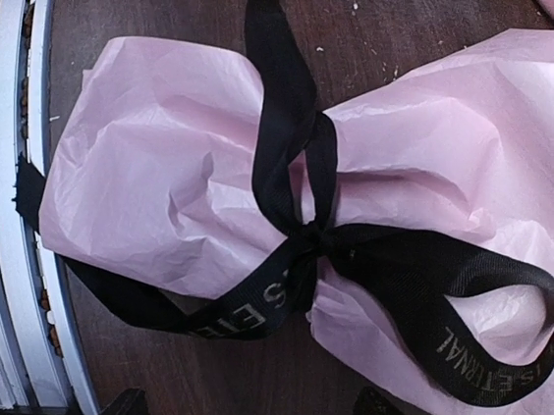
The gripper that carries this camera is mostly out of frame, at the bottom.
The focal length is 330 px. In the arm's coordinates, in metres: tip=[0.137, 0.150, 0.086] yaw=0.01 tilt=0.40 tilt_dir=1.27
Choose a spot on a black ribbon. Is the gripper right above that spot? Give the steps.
Black ribbon: pixel (409, 268)
Where the gripper would land: (230, 327)
Gap right in the image: about 0.059 m
Gap up in the image: about 0.039 m
Image right, in the arm's axes = (cos(yaw), sin(yaw)) = (cos(0.01), sin(0.01)) = (1.000, 0.010)
Image up, in the arm's axes = (-sin(yaw), cos(yaw)) = (-0.010, 1.000)
Move = gap right * image right + gap up * image up = 0.059 * (1.000, 0.010) + 0.039 * (-0.010, 1.000) = (0.059, 0.040) m
New position = tip + move = (0.137, 0.150) + (0.059, 0.040) = (0.196, 0.190) m
Distance to move = sqrt(0.059^2 + 0.040^2) = 0.071 m
Lined up (within 0.02 m)? 0.071 >= 0.02, so no
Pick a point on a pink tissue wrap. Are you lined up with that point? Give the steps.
Pink tissue wrap: pixel (446, 150)
Where the gripper would land: (230, 327)
Gap right in the image: about 0.076 m
Gap up in the image: about 0.082 m
Image right, in the arm's axes = (cos(yaw), sin(yaw)) = (cos(0.01), sin(0.01)) = (1.000, 0.010)
Image up, in the arm's axes = (-sin(yaw), cos(yaw)) = (-0.010, 1.000)
Move = gap right * image right + gap up * image up = 0.076 * (1.000, 0.010) + 0.082 * (-0.010, 1.000) = (0.075, 0.083) m
New position = tip + move = (0.137, 0.150) + (0.075, 0.083) = (0.212, 0.233) m
Distance to move = sqrt(0.075^2 + 0.083^2) = 0.112 m
Lined up (within 0.02 m)? 0.112 >= 0.02, so no
